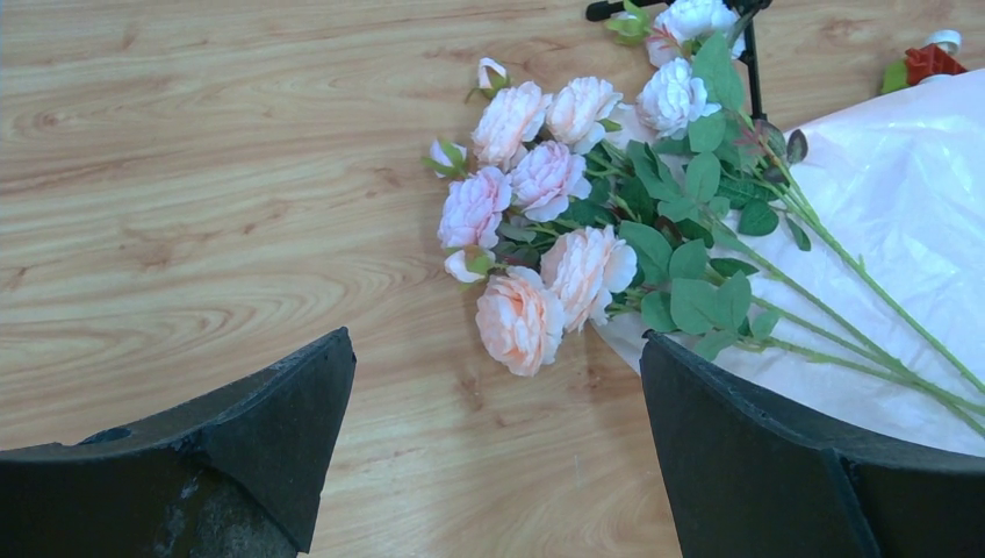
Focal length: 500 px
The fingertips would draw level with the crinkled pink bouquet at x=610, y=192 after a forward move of 21.4 cm.
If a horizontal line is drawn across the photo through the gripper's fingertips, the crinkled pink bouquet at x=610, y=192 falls above it.
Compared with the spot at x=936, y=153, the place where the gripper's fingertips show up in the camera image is lower.
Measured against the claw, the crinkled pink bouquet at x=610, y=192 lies right.
